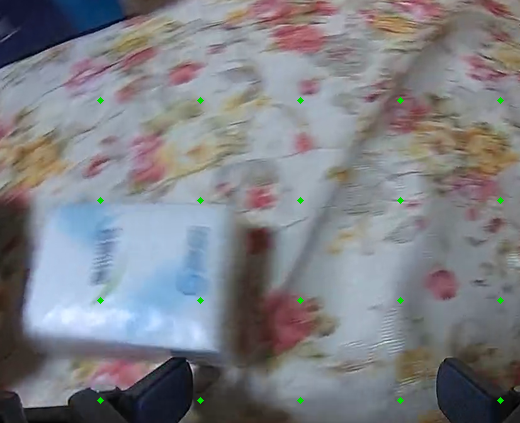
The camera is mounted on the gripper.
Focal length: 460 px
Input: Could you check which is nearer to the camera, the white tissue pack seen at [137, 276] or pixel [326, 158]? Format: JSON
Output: {"result": "white tissue pack seen at [137, 276]"}
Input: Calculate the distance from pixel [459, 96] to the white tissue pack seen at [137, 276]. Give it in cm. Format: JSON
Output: {"result_cm": 17.3}
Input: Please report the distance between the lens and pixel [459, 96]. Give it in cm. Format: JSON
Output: {"result_cm": 21.5}
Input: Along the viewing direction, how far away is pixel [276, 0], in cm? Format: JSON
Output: {"result_cm": 25.2}
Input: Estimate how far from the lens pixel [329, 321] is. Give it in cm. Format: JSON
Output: {"result_cm": 16.5}
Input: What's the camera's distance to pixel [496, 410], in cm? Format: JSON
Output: {"result_cm": 8.8}
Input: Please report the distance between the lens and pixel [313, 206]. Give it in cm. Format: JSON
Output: {"result_cm": 18.5}
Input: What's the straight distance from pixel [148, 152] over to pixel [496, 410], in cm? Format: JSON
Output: {"result_cm": 16.9}
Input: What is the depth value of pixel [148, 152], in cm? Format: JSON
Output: {"result_cm": 20.4}
